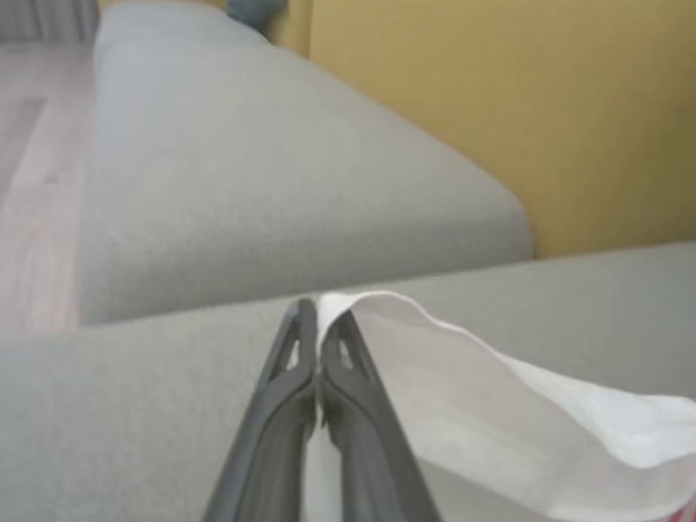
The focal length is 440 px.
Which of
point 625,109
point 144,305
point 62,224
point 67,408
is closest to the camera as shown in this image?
point 67,408

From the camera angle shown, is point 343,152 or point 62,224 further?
point 62,224

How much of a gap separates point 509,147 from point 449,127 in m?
0.151

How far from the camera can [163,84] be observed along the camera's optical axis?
790 millimetres

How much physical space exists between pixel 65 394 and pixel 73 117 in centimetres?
179.1

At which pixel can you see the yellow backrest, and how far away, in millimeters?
(551, 92), 620 millimeters

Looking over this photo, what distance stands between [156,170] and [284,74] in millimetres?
572

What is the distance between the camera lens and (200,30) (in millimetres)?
1365

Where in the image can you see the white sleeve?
[506,419]

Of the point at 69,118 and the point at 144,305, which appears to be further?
the point at 69,118

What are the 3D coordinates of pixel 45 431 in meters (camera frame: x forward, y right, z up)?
(0.200, -0.147, -0.084)

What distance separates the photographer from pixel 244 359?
26.1cm

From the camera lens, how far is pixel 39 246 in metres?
0.923

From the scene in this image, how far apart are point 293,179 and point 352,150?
0.124 metres

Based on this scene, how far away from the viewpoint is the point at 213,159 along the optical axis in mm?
526

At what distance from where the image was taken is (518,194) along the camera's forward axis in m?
0.680

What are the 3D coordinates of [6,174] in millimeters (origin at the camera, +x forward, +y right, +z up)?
(1178, -968, 249)

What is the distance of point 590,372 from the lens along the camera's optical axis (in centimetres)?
27.7

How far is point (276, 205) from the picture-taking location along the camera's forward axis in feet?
1.559
